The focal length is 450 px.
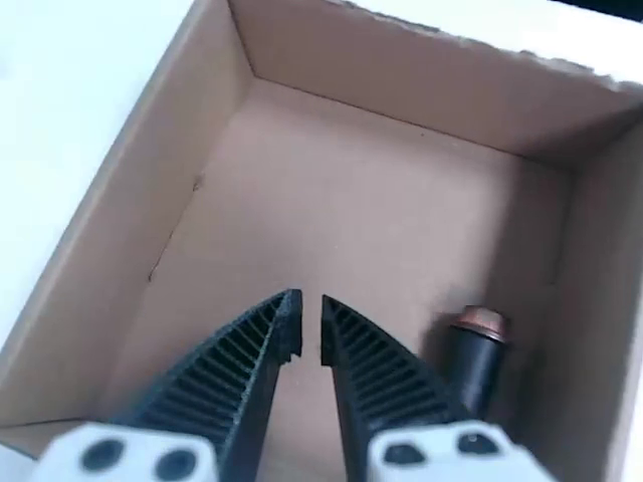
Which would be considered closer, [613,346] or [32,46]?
[613,346]

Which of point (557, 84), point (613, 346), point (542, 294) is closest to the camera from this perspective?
point (613, 346)

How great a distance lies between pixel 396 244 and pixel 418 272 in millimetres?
13

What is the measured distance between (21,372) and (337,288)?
0.323 feet

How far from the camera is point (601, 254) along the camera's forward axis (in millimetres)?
136

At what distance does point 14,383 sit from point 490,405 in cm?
14.3

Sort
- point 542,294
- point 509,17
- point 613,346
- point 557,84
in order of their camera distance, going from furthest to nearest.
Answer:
point 509,17 → point 542,294 → point 557,84 → point 613,346

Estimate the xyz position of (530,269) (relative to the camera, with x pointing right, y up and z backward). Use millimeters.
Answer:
(73, -10, -166)

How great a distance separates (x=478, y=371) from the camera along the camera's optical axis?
0.146 metres

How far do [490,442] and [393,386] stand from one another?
0.074 feet

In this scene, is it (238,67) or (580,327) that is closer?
(580,327)

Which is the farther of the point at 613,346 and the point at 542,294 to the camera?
the point at 542,294

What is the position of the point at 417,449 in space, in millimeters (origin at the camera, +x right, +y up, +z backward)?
(14, -34, -74)

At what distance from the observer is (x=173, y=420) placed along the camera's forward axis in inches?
3.34

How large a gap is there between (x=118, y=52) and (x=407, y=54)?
0.134m

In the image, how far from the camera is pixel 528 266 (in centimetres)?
16.6

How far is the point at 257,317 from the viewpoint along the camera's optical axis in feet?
0.395

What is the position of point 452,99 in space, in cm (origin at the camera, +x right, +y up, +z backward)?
(4.4, 5.1, -16.3)

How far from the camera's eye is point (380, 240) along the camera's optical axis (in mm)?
172

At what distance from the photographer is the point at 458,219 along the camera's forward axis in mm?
173

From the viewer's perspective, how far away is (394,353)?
0.105 m

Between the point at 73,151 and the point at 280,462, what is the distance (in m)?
0.149

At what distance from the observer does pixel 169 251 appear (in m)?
0.174
